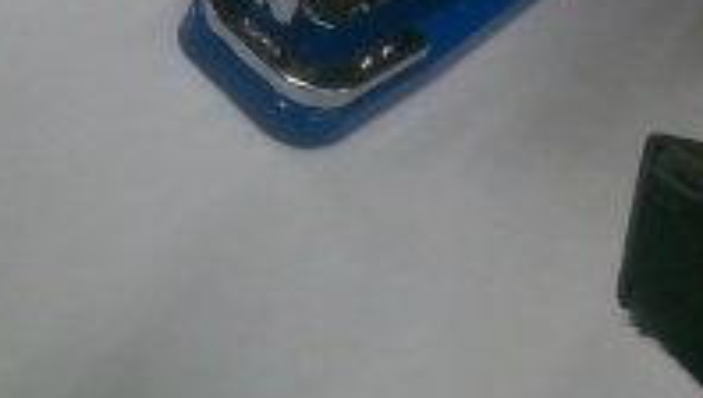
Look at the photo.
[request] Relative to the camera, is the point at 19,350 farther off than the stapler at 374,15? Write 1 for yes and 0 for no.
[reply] 0
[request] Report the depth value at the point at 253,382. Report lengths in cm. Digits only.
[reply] 16.2
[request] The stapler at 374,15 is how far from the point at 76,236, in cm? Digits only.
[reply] 10.1
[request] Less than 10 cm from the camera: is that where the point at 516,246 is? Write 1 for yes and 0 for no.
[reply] 0
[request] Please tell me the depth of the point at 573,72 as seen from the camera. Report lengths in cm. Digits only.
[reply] 25.6
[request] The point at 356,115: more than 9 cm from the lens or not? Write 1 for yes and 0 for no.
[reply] 1
